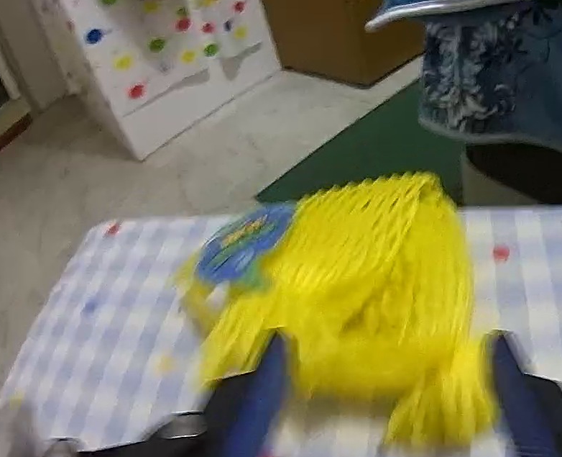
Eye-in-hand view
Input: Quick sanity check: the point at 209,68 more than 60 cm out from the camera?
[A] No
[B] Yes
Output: B
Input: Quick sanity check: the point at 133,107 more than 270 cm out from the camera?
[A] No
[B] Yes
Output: A
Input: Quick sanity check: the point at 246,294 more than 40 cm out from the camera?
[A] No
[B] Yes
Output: A
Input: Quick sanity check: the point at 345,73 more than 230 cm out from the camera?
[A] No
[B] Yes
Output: A
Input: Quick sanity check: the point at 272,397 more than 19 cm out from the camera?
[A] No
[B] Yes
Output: A
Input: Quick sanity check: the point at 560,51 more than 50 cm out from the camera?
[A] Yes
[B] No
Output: B
